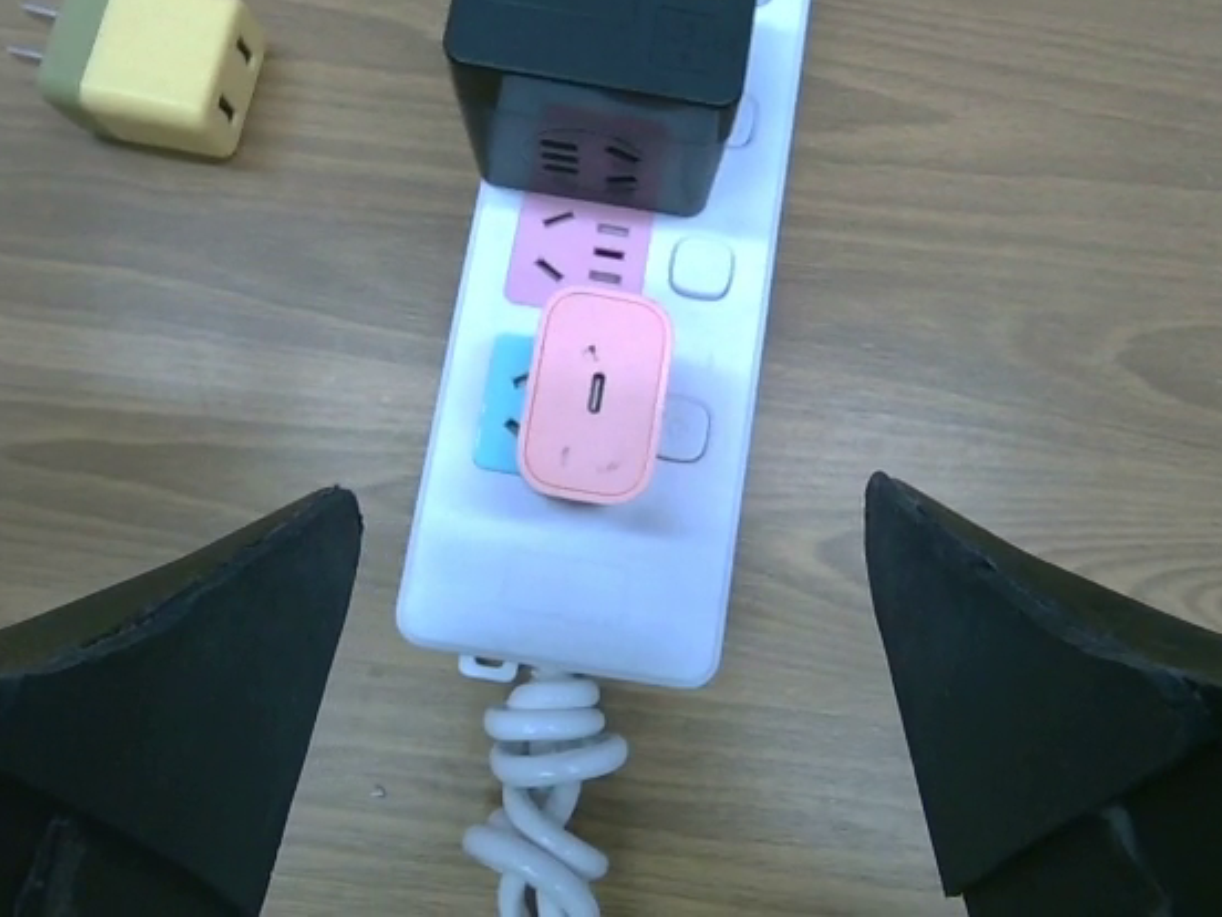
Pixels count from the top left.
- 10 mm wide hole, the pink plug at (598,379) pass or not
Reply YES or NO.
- NO
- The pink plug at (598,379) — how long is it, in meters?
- The length of the pink plug at (598,379) is about 0.04 m.
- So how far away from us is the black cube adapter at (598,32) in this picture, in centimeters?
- The estimated depth of the black cube adapter at (598,32) from the camera is 17 cm.
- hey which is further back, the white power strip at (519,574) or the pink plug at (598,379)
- Comparing the pink plug at (598,379) and the white power strip at (519,574), the more distant object is the white power strip.
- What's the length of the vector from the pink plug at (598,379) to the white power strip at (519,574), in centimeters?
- From the pink plug at (598,379) to the white power strip at (519,574) it is 6 cm.
